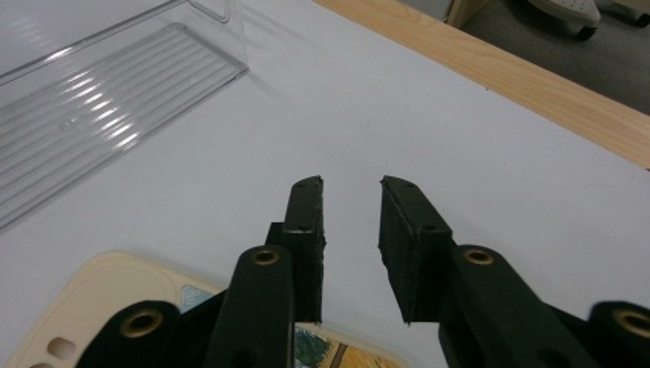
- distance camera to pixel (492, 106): 0.256 m
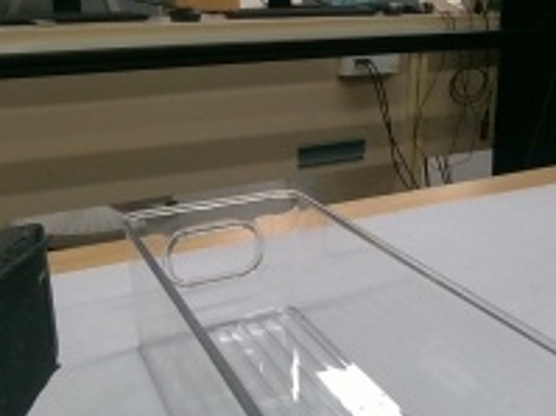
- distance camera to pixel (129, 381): 0.300 m
